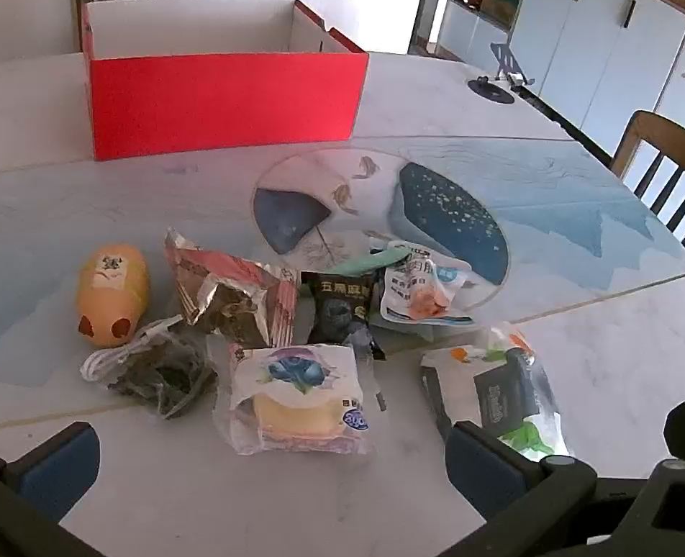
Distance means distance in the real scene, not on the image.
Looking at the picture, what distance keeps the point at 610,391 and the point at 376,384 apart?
206 millimetres

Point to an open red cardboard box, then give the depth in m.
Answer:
(224, 103), 0.494 m

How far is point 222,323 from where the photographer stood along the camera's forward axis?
0.330 meters

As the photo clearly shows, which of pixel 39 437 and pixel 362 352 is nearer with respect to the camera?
pixel 39 437

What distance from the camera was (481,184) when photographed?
23.30 inches

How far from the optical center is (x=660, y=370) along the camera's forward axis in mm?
432

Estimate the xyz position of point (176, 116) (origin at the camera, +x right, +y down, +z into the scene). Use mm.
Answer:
(-155, -156, 481)

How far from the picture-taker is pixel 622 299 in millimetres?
496

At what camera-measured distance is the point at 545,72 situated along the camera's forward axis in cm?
252.0

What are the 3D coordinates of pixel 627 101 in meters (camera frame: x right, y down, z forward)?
(1.314, -0.798, 2.112)

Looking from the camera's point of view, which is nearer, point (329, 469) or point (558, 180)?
point (329, 469)

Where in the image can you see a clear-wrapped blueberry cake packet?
(296,406)

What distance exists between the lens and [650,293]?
51.8cm

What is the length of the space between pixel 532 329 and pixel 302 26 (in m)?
0.469

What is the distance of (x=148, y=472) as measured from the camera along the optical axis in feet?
0.898

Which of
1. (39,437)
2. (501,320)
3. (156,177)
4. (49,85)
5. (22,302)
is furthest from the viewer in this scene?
(49,85)

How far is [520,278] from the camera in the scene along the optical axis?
48.0cm

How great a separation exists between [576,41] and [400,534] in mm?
2639

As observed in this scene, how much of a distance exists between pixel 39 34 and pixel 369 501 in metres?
1.355
